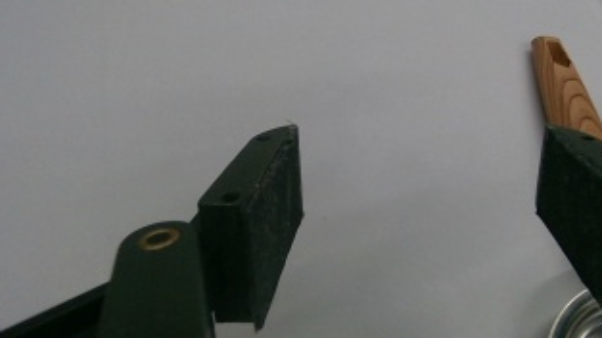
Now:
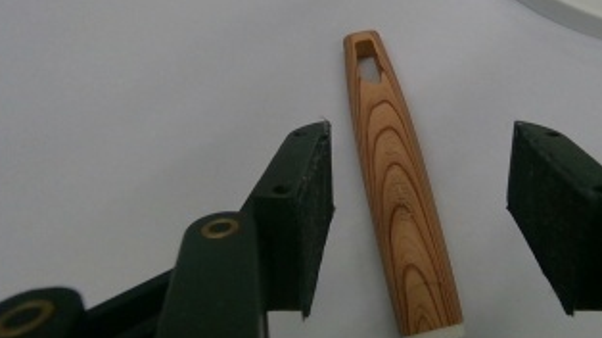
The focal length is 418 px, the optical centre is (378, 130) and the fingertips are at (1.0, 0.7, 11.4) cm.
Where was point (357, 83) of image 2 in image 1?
[550, 64]
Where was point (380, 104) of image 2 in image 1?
[571, 80]
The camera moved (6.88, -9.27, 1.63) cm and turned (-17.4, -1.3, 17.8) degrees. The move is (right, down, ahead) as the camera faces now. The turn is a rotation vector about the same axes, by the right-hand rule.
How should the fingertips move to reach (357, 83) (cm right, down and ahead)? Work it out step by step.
Same point in image 1: (550, 64)
Lens distortion: small
With the camera's turn undone = (550, 64) rotated by (17.4, 1.3, -17.8) degrees = (530, -137)
Shift in y = -137 - 83 = -220 px
Pixels from centre = -137 - 130 = -267 px
Depth = (focal length * move down - pixels from centre * move ahead) / shift = (418 * (-9.27) - (-267) * 1.63) / (-220) = (-3874.86 - (-435.21)) / (-220) = -3439.65 / (-220) = 15.6 cm
Right of the camera = (x - centre x) * depth / focal length = (357 - 378) * 15.6 / 418 = -0.8 cm
Down from the camera = (y - centre y) * depth / focal length = (83 - 130) * 15.6 / 418 = -1.8 cm
From the fingertips = (right, down, depth) - fingertips = (-0.8, -1.8, 15.6) - (1.0, 0.7, 11.4) = (-1.8, -2.5, 4.2) cm
Is that point where the fingertips would close? no
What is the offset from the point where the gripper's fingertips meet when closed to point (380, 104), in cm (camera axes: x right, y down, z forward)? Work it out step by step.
Same point in image 1: (571, 80)
Lens distortion: small
With the camera's turn undone = (571, 80) rotated by (17.4, 1.3, -17.8) degrees = (556, -126)
Shift in y = -126 - 104 = -230 px
Pixels from centre = -126 - 130 = -256 px
Depth = (focal length * move down - pixels from centre * move ahead) / shift = (418 * (-9.27) - (-256) * 1.63) / (-230) = (-3874.86 - (-417.28)) / (-230) = -3457.58 / (-230) = 15.0 cm
Right of the camera = (x - centre x) * depth / focal length = (380 - 378) * 15.0 / 418 = 0.1 cm
Down from the camera = (y - centre y) * depth / focal length = (104 - 130) * 15.0 / 418 = -0.9 cm
From the fingertips = (right, down, depth) - fingertips = (0.1, -0.9, 15.0) - (1.0, 0.7, 11.4) = (-0.9, -1.6, 3.6) cm
Is that point where the fingertips would close? no
